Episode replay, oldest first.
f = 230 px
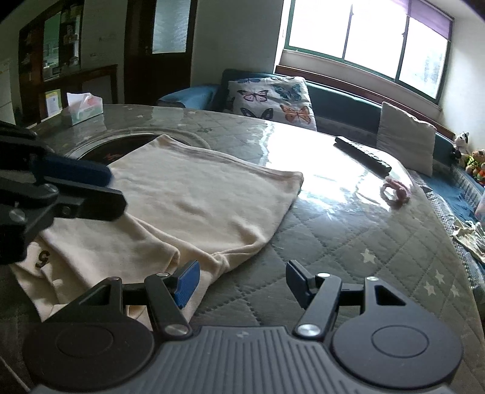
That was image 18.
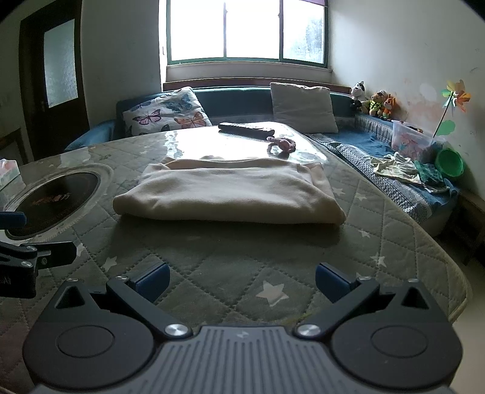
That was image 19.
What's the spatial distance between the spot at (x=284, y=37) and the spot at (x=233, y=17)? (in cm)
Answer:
68.6 centimetres
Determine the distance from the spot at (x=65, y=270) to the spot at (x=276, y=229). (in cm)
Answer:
24.8 centimetres
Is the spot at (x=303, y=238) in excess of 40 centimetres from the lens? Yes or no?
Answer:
no
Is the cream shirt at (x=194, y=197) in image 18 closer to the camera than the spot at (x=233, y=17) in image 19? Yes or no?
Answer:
yes
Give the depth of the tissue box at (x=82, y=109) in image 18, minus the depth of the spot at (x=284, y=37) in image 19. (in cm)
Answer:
-172.2 centimetres
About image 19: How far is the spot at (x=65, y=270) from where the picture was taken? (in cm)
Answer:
18.7 centimetres
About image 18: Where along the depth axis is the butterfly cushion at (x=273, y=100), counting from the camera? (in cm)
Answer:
144.3 centimetres
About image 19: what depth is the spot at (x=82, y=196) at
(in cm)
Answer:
32.7 centimetres
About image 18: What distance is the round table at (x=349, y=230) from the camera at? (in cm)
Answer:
26.9 centimetres
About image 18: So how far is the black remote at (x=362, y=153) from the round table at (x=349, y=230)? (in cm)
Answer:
29.8 centimetres
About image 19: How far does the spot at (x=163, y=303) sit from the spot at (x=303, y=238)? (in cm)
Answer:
15.6 centimetres
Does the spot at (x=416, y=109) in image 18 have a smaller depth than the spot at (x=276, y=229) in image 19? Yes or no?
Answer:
no
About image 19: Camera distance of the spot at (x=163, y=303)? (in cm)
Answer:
17.1 centimetres
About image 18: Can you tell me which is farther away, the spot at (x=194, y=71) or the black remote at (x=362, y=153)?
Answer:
the spot at (x=194, y=71)
